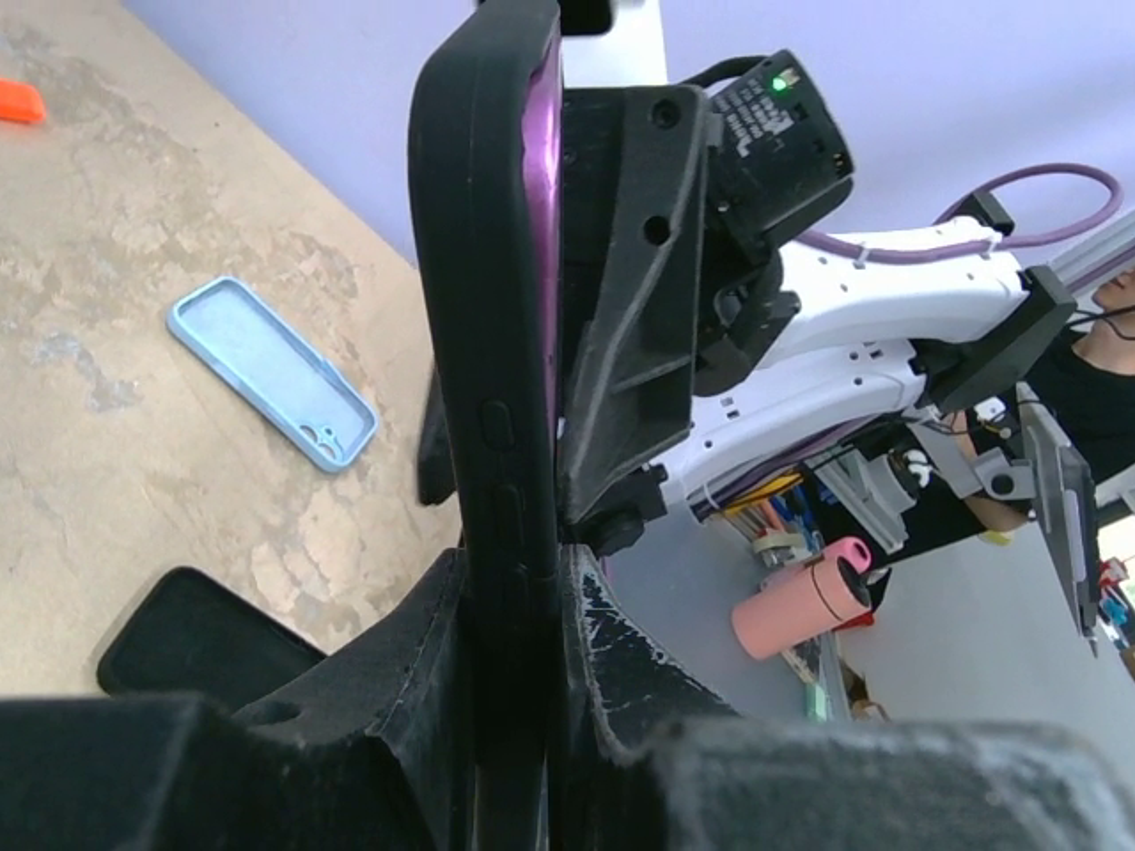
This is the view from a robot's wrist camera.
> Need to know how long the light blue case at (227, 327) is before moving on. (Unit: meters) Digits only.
0.153
